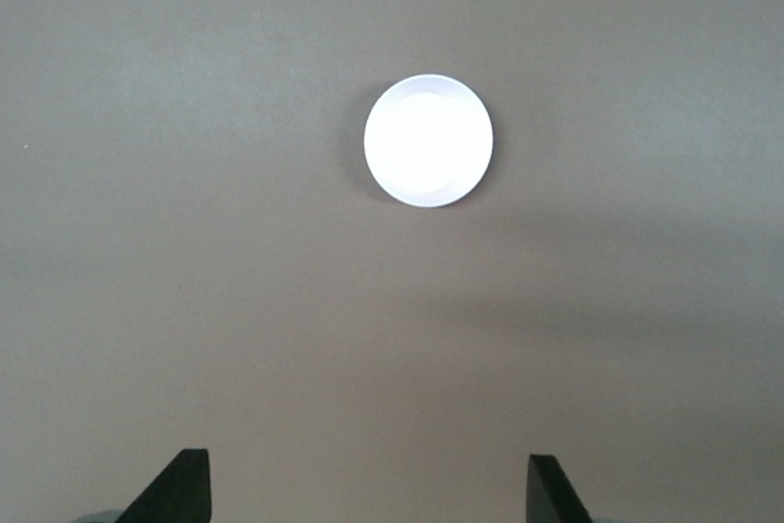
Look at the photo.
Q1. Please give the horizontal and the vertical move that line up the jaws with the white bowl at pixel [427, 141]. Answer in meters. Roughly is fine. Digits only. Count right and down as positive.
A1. (+0.03, -0.17)

